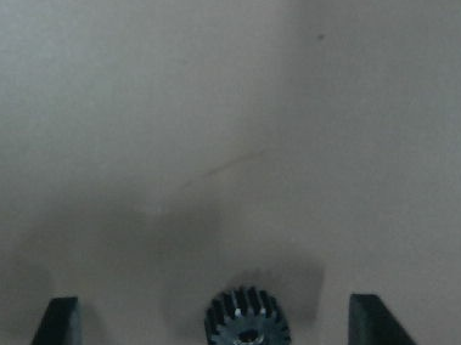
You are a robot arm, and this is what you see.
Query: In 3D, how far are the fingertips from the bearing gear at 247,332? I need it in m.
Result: 0.014 m.
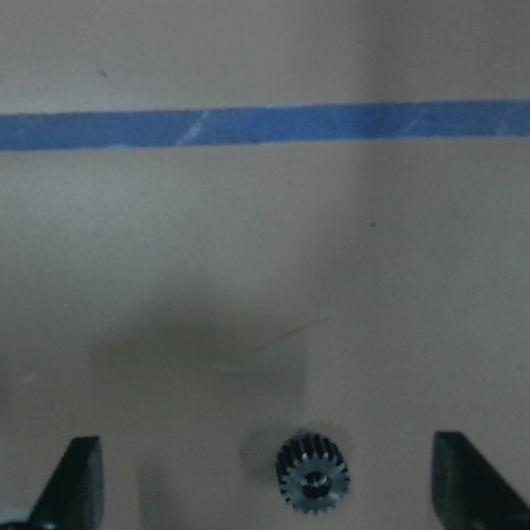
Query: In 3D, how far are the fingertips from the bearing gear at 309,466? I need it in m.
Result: 0.018 m.
